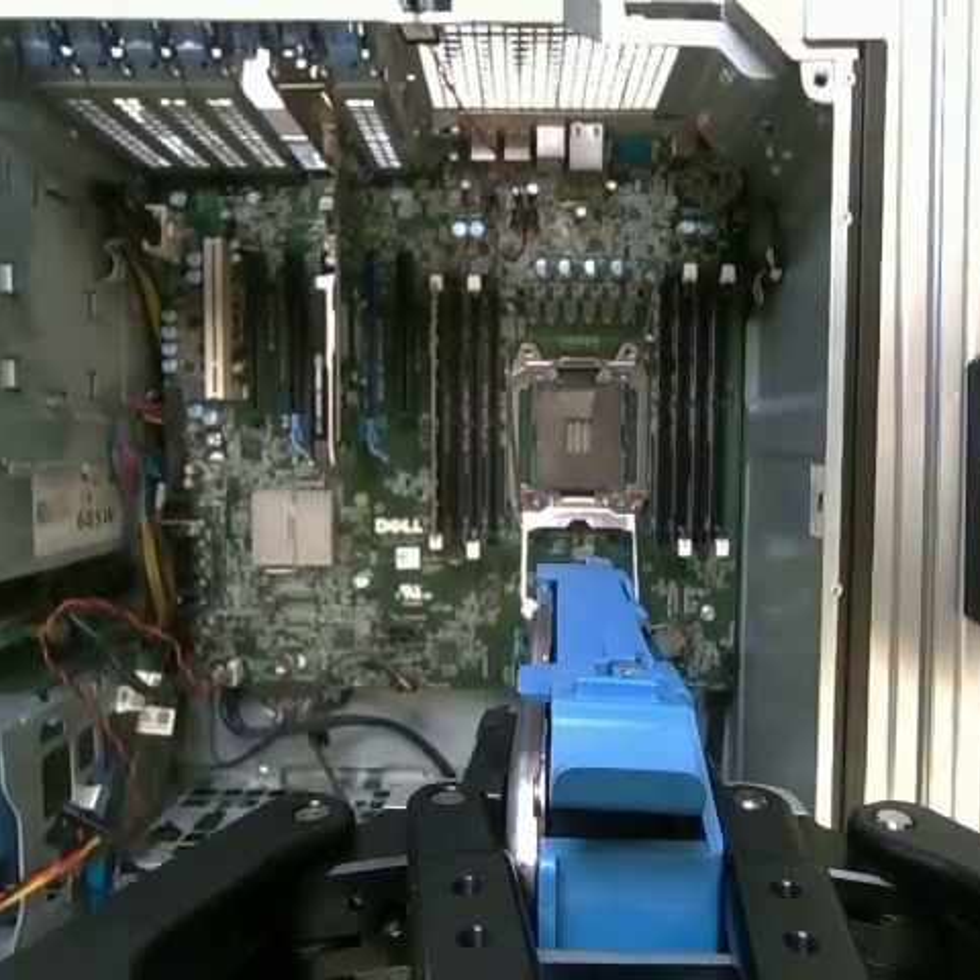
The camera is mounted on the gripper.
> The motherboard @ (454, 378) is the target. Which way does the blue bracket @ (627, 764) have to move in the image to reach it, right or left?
left
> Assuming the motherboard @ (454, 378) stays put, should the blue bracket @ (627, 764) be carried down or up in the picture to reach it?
up
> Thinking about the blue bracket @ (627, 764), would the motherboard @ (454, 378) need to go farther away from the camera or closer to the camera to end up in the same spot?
closer
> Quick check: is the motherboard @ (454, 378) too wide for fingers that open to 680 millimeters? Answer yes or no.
no
